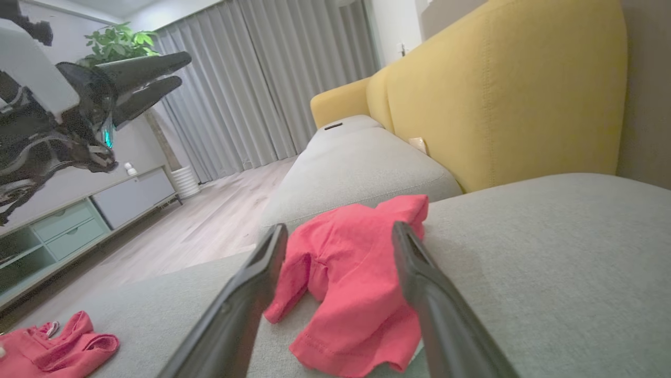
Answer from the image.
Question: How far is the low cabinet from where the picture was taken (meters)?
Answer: 1.79 metres

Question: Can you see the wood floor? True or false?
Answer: True

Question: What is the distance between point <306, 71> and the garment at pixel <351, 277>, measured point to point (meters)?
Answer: 3.79 metres

